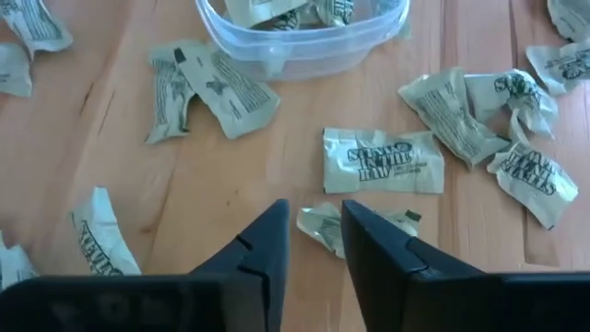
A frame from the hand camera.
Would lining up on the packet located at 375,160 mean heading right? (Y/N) Y
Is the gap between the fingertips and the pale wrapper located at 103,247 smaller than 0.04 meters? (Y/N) N
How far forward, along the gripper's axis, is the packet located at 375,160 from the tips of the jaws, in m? 0.046
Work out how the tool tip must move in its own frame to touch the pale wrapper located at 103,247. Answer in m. 0.090 to the left; 0.021 down; 0.009 forward
